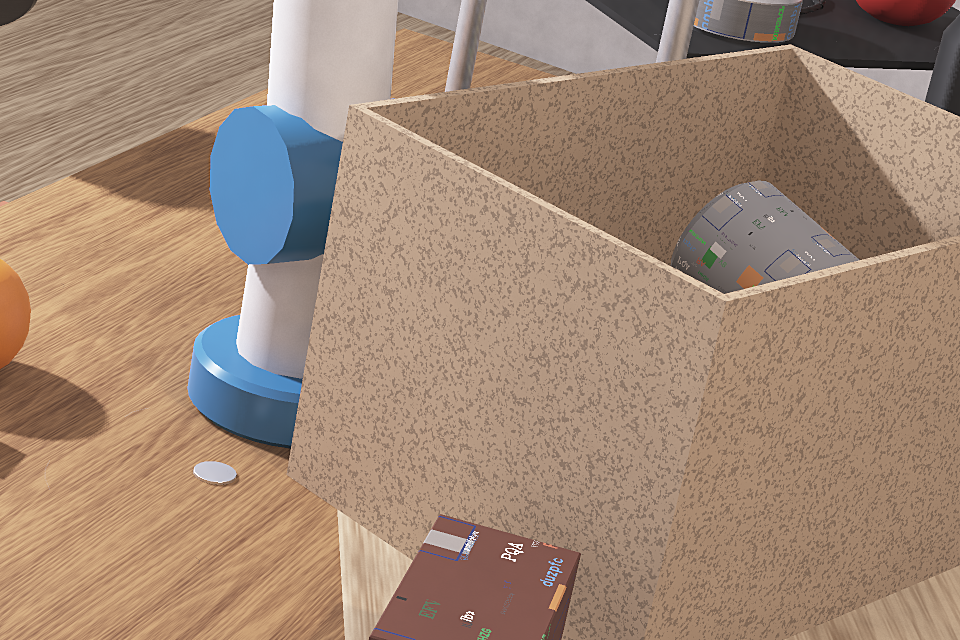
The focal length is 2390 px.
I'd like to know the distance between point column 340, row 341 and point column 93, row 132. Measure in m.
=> 2.97m.
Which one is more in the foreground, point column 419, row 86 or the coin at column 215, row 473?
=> The coin at column 215, row 473.
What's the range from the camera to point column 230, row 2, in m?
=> 5.02m.
